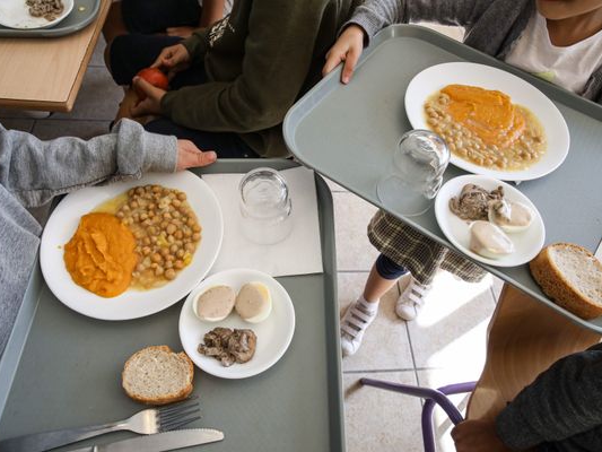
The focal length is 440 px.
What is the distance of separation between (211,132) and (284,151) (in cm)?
23

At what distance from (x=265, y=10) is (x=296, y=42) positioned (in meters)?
0.10

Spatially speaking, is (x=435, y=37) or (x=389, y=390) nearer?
(x=435, y=37)

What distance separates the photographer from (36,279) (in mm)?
824

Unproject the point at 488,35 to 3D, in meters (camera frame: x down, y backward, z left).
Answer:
(-0.51, -1.19, -0.50)

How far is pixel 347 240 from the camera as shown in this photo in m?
1.89

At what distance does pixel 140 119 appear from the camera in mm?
1468

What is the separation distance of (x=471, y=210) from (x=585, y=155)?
0.39 meters

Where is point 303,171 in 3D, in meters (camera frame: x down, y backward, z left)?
(-0.12, -1.00, 0.00)

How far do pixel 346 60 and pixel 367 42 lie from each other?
0.36 feet

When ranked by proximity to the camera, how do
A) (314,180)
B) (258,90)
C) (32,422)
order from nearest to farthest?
(32,422), (314,180), (258,90)

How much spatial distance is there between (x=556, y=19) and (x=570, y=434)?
916 millimetres

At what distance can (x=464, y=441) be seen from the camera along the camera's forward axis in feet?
3.03

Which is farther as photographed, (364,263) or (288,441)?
(364,263)

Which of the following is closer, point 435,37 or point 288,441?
point 288,441

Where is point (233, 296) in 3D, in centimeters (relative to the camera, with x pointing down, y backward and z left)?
(13, -81, 13)

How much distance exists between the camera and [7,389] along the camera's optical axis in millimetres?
722

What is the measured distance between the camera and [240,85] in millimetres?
1207

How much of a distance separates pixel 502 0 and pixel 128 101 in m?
1.20

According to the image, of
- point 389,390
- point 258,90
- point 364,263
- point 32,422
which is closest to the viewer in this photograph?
point 32,422

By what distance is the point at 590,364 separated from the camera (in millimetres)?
779

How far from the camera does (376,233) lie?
1181 mm

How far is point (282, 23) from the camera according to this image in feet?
3.41
